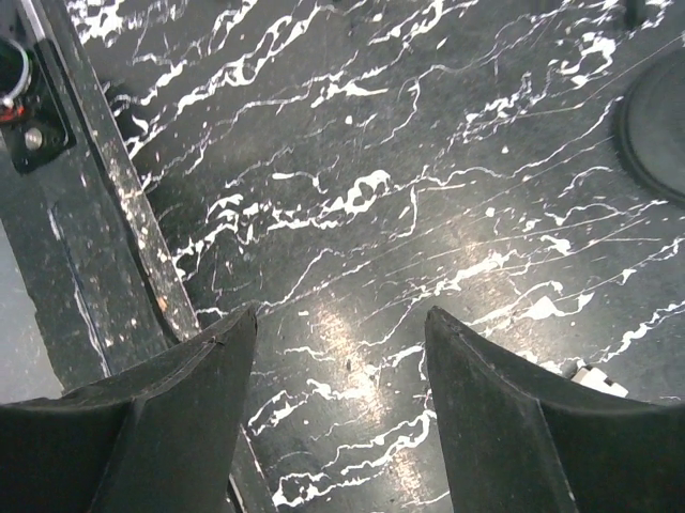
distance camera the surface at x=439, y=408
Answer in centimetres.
The camera is 12.8 centimetres from the surface at x=439, y=408.
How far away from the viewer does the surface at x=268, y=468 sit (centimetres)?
Somewhere near 34.0 centimetres.
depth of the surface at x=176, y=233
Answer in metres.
It's roughly 0.376 metres from the lens.
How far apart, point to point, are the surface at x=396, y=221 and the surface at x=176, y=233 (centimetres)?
Best guess: 19.7 centimetres.
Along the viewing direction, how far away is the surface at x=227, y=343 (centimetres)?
Depth: 11.4 centimetres.
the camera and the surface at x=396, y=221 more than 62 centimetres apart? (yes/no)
no
